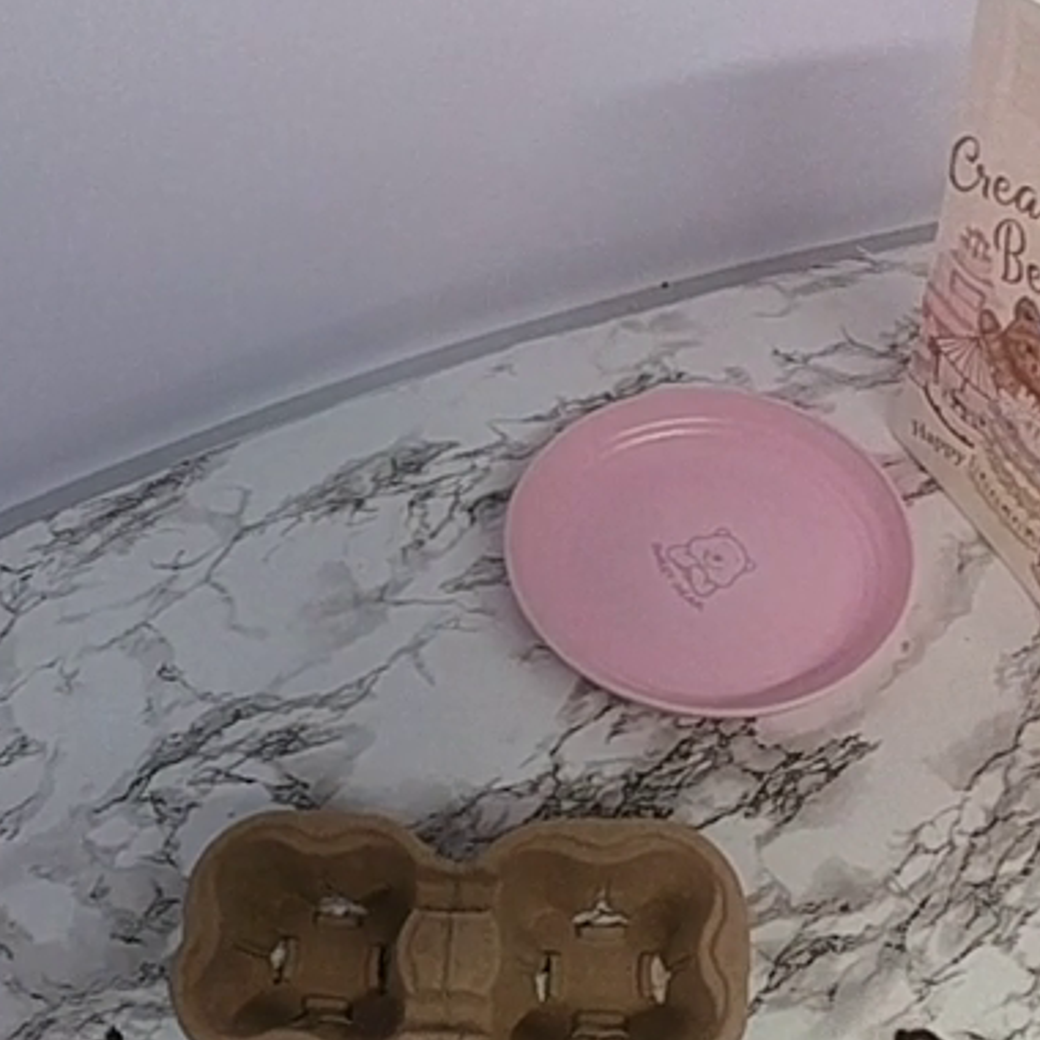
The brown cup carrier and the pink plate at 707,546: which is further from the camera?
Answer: the pink plate
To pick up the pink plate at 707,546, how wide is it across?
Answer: 0.197 m
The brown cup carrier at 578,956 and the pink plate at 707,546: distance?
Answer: 0.211 m
